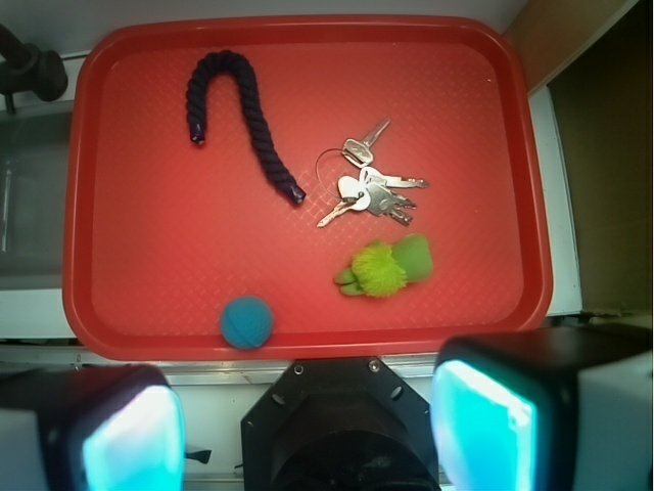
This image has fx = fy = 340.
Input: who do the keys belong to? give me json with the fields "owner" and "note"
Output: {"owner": null, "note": "can't tell who owns the keys from a photo"}
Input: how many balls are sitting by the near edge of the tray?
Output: just one
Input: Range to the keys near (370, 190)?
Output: 29.4 cm
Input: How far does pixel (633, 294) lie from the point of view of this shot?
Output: 25.0 cm
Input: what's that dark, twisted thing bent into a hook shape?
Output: it's a short piece of dark blue rope.
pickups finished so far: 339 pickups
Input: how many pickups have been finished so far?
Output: 339 pickups
